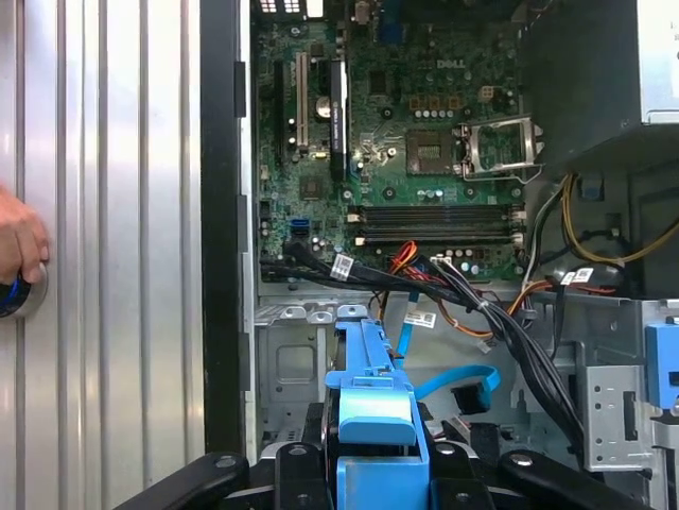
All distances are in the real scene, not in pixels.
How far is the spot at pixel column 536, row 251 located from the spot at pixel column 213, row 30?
Approximately 12.5 inches

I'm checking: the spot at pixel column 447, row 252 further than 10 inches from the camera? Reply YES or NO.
YES

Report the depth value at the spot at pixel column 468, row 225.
Approximately 15.0 inches

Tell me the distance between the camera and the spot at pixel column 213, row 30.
Approximately 9.1 inches

